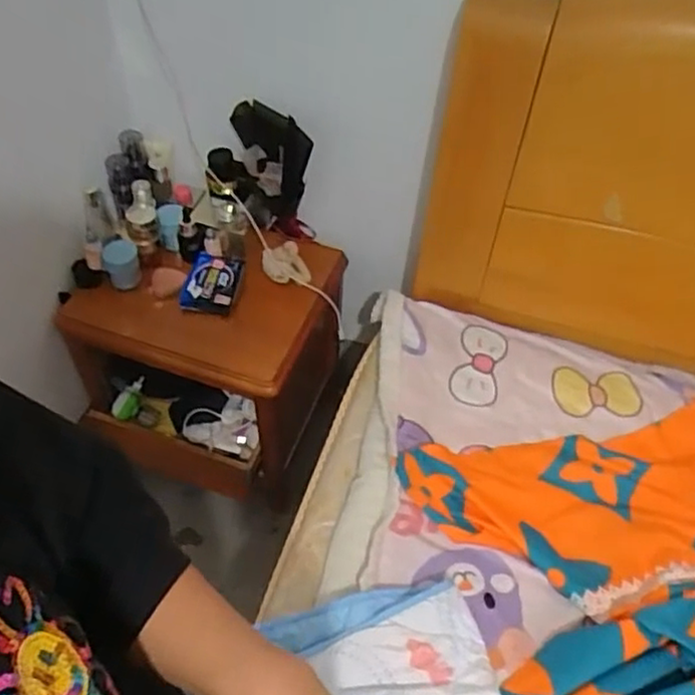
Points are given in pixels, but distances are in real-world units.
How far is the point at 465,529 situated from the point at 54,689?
2.497 feet

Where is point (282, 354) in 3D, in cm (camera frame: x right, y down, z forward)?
(-11.4, 1.2, 118.2)

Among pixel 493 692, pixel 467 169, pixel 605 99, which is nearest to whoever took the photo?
pixel 493 692

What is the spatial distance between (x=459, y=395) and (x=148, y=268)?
661 millimetres

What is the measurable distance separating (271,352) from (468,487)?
42.0 cm

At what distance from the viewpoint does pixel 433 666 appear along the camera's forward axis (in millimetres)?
820

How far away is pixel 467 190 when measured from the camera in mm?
1155

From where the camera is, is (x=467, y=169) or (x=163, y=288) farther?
(x=163, y=288)

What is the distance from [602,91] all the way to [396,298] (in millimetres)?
509

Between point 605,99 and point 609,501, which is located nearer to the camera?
point 605,99

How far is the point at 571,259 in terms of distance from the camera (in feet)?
3.692

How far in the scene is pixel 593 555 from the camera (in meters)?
0.974

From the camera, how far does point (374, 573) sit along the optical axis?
0.906 metres

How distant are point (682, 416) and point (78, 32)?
123.8 cm

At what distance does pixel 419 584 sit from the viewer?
35.98 inches

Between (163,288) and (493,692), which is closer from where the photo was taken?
(493,692)

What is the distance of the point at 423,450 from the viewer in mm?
1030

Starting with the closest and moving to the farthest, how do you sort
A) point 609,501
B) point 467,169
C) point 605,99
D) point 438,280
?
point 605,99, point 609,501, point 467,169, point 438,280

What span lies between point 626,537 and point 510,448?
210 millimetres

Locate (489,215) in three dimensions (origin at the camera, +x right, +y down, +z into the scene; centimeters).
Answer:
(24.3, -22.6, 114.8)

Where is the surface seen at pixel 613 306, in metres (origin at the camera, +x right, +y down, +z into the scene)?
(0.459, -0.070, 1.159)

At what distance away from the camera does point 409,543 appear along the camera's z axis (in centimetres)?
96.1

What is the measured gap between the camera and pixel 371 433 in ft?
3.527
